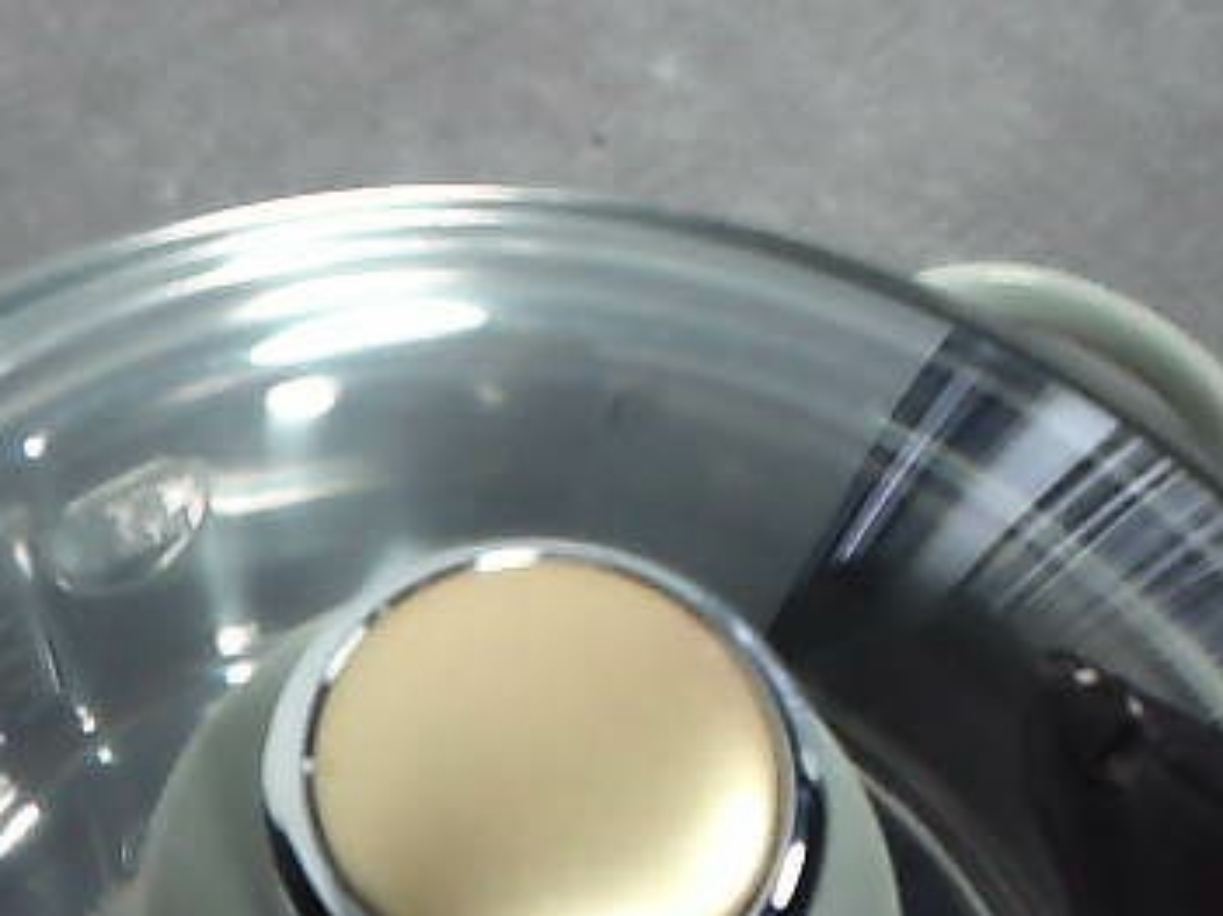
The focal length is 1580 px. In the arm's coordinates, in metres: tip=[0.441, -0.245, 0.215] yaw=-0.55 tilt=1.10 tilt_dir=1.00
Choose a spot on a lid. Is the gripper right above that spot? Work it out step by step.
Lid: at (106, 492)
Spot straight below the gripper: (497, 735)
Error right in the image ≈ -0.056 m
Error up in the image ≈ 0.077 m
Image right, in the arm's axes = (cos(yaw), sin(yaw)) = (cos(-0.55), sin(-0.55)) = (0.853, -0.523)
Image up, in the arm's axes = (-sin(yaw), cos(yaw)) = (0.523, 0.853)
Move = error right · image right + error up · image up = -0.056 · (0.853, -0.523) + 0.077 · (0.523, 0.853) = (-0.007, 0.095) m
Goal = tip + move = (0.441, -0.245) + (-0.007, 0.095) = (0.434, -0.150) m
Distance to move = √((-0.007)² + 0.095²) = 0.095 m
Lined up (within 0.02 m)? 0.095 ≥ 0.02, so no
